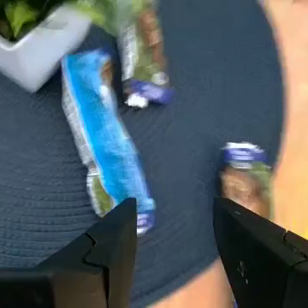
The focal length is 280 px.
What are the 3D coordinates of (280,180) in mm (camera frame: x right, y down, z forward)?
(104, 22, 231)

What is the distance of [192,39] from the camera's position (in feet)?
0.806

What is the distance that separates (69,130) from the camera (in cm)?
19.7

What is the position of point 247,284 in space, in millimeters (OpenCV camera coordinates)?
(26, 37, 77)

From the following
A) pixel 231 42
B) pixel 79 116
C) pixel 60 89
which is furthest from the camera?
pixel 231 42

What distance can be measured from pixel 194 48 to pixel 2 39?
158 millimetres

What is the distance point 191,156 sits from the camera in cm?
21.5

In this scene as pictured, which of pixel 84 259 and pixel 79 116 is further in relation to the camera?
pixel 79 116

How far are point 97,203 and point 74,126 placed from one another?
0.173ft

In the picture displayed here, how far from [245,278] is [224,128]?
16.4cm

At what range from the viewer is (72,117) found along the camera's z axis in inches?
7.16

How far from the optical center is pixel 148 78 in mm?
200

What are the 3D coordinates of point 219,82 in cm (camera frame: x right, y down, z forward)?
(5.6, -6.1, 24.0)

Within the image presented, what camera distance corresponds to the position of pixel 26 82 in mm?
185

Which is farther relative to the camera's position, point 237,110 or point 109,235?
point 237,110

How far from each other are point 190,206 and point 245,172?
47 millimetres

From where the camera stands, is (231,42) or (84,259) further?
(231,42)

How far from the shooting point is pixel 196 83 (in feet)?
0.768

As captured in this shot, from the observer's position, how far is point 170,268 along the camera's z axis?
19.0 cm

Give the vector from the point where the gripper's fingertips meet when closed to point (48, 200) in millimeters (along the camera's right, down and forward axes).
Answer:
(-77, 11, 71)

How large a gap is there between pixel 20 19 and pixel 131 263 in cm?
12.2

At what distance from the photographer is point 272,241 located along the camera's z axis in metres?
0.068

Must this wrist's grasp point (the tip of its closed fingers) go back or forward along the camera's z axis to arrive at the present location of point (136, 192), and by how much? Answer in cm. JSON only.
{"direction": "forward", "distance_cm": 6.5}

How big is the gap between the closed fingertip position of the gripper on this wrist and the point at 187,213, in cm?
9.8

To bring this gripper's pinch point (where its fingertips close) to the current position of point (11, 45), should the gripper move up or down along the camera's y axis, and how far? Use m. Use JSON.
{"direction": "up", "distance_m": 0.075}

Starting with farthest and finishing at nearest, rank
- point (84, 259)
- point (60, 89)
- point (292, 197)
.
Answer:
point (292, 197) → point (60, 89) → point (84, 259)
